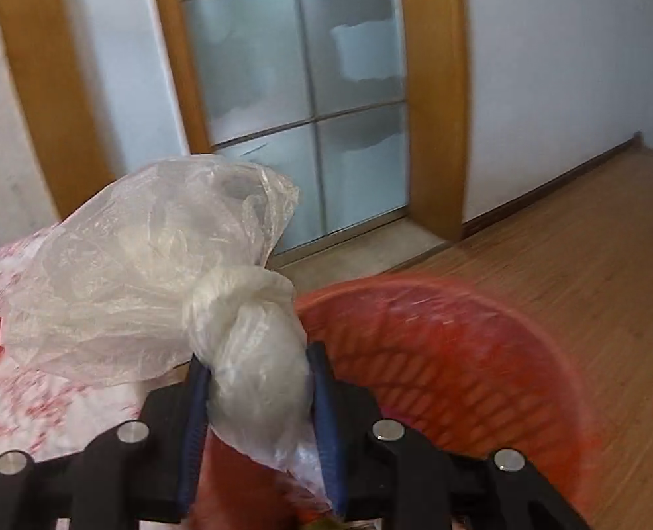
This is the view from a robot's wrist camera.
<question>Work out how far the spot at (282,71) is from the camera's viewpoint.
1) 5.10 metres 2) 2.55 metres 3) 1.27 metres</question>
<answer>3)</answer>
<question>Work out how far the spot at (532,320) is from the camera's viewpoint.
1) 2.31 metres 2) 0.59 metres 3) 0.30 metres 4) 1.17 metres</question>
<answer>3)</answer>
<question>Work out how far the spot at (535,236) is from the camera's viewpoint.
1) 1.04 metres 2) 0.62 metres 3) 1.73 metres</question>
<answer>3)</answer>
